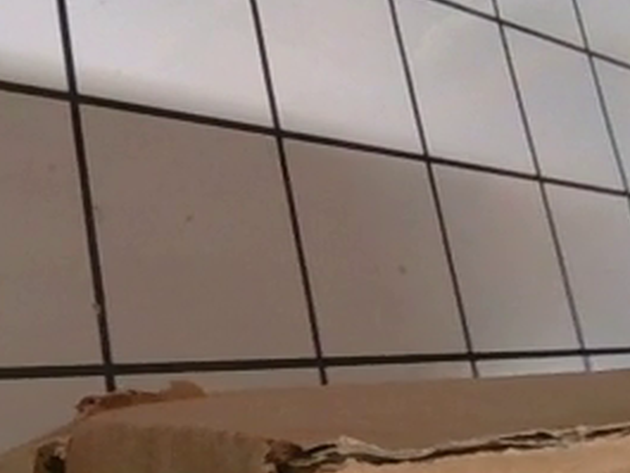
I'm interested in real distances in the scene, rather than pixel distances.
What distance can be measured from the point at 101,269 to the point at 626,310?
13.97 inches

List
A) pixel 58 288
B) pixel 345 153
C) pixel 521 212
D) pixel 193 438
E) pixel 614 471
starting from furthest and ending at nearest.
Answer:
pixel 521 212 → pixel 345 153 → pixel 58 288 → pixel 614 471 → pixel 193 438

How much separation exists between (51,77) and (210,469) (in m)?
0.254

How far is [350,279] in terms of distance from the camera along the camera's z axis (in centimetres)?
40.7

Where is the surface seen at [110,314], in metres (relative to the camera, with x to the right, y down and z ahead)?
(-0.070, 0.027, 0.316)

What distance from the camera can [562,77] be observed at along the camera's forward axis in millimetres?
604

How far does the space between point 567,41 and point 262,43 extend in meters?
0.281

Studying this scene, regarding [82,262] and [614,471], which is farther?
[82,262]

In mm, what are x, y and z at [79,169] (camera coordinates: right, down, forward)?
(-83, -23, 327)

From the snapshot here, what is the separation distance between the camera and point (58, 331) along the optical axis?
0.983ft

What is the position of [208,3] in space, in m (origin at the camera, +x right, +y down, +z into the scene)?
(-0.046, -0.098, 0.401)

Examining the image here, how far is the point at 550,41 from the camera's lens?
0.610 metres

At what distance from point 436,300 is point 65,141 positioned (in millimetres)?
196

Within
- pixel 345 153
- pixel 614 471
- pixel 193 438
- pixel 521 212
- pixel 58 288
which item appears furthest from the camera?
pixel 521 212

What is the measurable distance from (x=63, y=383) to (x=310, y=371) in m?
0.111

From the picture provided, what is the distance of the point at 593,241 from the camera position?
0.564 meters

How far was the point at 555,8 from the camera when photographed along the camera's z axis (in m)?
0.627

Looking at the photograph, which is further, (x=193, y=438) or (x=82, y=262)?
(x=82, y=262)

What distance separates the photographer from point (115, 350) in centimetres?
31.3

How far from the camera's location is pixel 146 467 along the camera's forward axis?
0.114m

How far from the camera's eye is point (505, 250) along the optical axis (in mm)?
497

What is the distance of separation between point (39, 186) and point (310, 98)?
15.3cm
